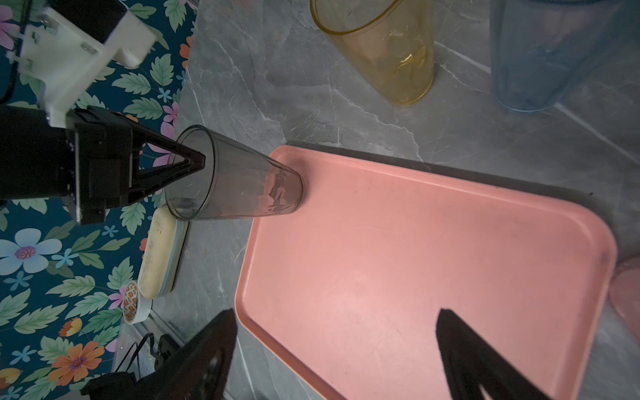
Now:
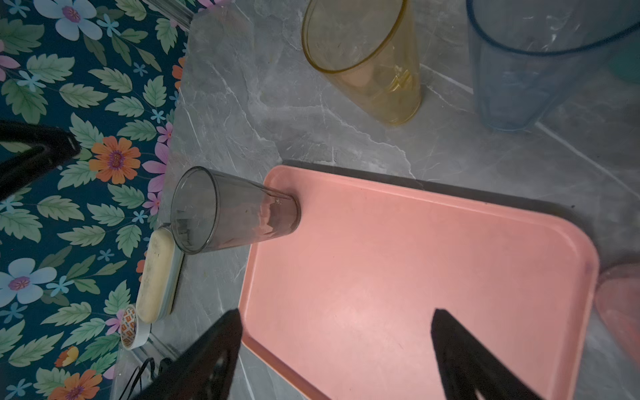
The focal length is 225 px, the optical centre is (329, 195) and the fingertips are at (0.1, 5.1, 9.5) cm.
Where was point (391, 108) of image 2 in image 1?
[402, 86]
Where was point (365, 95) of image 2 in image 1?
[375, 68]
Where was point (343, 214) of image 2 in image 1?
[346, 196]
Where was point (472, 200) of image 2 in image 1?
[482, 184]
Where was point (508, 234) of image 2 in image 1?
[518, 221]
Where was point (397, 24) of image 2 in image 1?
out of view
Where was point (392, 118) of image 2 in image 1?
[401, 97]
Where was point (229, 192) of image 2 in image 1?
[229, 154]
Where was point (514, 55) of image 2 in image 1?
[544, 6]
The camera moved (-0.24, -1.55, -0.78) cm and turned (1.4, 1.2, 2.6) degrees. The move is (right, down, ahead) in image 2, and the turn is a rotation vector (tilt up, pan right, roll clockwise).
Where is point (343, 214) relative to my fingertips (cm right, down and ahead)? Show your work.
Match in image 1: (346, 196)
Lens distortion: small, but non-square pixels can throw off triangulation
Depth by eye: about 29.9 cm
Right of the camera = (x - centre x) * depth / focal length = (343 - 329) * 29.9 / 225 = 1.9 cm
Down from the camera = (y - centre y) * depth / focal length = (214 - 195) * 29.9 / 225 = 2.5 cm
Offset = (right, down, depth) - fingertips = (1.9, 2.5, 29.9) - (0.1, 5.1, 9.5) = (1.8, -2.6, 20.4) cm
Between the fingers? no
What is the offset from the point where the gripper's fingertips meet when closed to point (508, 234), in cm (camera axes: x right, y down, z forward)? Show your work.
Match in image 1: (518, 221)
Lens distortion: small
Without the rotation = (518, 221) rotated by (-1.4, -1.2, -2.6) degrees = (512, 218)
Shift in y = 218 - 234 = -16 px
Pixels from centre = 218 - 195 = 23 px
Depth = (focal length * move down - pixels from centre * move ahead) / shift = (225 * (-1.55) - 23 * (-0.78)) / (-16) = (-348.75 - (-17.94)) / (-16) = -330.81 / (-16) = 20.7 cm
Right of the camera: about 16.4 cm
Down from the camera: about 3.4 cm
Offset = (right, down, depth) - fingertips = (16.4, 3.4, 20.7) - (0.1, 5.1, 9.5) = (16.3, -1.7, 11.2) cm
Between the fingers? no
